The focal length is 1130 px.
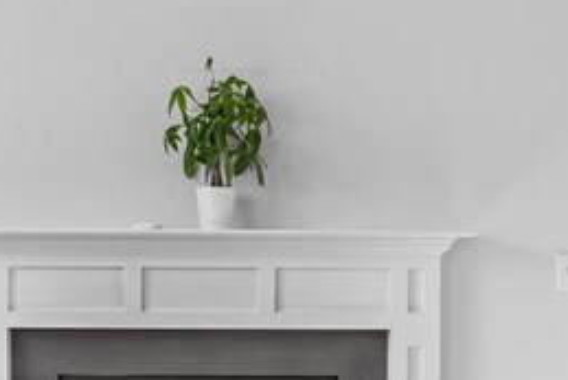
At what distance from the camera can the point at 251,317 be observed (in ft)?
10.9

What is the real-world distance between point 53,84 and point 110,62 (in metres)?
0.19

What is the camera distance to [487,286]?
3505 millimetres

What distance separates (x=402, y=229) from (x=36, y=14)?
1286mm

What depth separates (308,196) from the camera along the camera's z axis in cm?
346

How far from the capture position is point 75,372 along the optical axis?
335cm

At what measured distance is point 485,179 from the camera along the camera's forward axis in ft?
11.5

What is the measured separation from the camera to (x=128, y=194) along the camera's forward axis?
3.42 m

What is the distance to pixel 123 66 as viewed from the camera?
343 centimetres

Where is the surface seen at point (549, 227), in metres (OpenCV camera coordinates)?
(0.81, 0.12, 3.52)

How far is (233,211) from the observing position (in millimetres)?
3343

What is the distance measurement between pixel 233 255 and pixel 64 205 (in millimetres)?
544

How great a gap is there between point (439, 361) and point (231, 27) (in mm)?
1187

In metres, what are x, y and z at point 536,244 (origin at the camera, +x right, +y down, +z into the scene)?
(0.77, 0.17, 3.52)

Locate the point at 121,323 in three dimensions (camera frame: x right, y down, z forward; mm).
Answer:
(-477, 393, 3294)

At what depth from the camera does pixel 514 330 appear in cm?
351

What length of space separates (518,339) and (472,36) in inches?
36.8

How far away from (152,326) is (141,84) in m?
0.73
